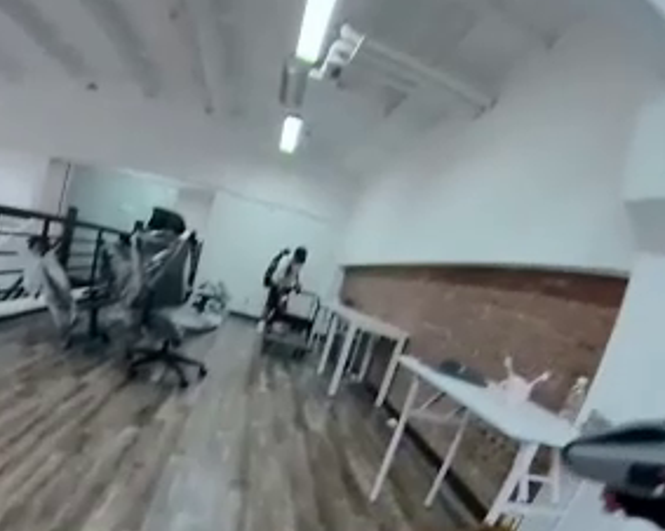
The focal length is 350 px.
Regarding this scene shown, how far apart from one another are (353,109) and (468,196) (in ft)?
7.471

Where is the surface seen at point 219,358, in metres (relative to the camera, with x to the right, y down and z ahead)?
(-1.097, 0.861, 3.254)

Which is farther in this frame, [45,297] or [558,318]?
[45,297]

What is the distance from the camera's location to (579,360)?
1492mm

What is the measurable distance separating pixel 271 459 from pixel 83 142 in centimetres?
561.7

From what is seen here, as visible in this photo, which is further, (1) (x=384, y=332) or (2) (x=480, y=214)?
(1) (x=384, y=332)

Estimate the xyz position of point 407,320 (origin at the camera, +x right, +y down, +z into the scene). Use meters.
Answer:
(0.731, 0.509, 3.417)

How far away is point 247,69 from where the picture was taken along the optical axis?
460.4 centimetres

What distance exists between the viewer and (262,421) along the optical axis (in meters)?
2.072

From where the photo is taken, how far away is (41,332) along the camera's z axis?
7.963 feet

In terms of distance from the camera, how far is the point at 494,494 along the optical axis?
4.991 feet

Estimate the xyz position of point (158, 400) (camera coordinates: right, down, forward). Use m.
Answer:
(-1.076, 0.779, 1.909)

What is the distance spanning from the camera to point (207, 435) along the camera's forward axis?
65.69 inches

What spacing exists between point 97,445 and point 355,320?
2350 mm

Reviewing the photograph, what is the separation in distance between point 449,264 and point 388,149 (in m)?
2.816

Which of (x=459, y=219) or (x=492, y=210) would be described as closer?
(x=492, y=210)

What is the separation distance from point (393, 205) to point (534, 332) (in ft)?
9.397

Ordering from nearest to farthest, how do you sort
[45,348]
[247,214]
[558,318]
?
[558,318] < [45,348] < [247,214]

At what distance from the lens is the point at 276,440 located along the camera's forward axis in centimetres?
186.0

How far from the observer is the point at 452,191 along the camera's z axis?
3.122 m

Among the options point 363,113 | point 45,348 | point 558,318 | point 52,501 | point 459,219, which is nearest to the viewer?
point 52,501

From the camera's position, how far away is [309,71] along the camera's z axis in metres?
3.301

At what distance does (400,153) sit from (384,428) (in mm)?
3539
